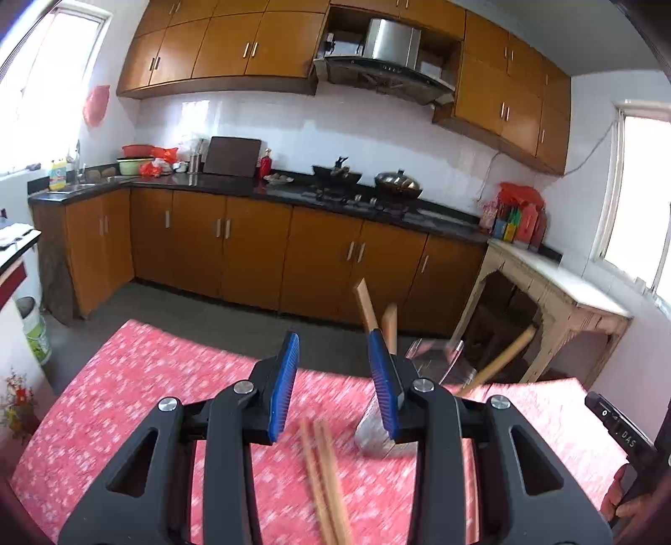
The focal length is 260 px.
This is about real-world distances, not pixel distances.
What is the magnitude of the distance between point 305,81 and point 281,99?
1.285 feet

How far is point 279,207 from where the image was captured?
4.304ft

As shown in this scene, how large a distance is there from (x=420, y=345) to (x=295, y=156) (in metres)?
1.740

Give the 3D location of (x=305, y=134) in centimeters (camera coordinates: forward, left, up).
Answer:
(166.2, 21.3, 98.9)

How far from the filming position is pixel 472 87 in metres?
1.162

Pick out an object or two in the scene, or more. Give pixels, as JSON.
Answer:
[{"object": "wire holder", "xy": [436, 369]}]

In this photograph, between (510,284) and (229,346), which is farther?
(510,284)

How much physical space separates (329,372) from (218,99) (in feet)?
6.806

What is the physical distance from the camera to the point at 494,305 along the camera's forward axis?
1.329m

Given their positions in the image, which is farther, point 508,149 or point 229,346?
point 508,149

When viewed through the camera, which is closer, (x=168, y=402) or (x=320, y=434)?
(x=168, y=402)

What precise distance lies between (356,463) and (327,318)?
131.4 centimetres

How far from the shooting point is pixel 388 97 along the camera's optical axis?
1541 mm

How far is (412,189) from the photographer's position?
4.792 ft

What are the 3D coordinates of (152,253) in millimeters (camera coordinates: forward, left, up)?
(1420, 1222, 124)

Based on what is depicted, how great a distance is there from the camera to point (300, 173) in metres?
1.773

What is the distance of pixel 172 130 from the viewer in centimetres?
159.5

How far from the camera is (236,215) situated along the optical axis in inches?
52.14
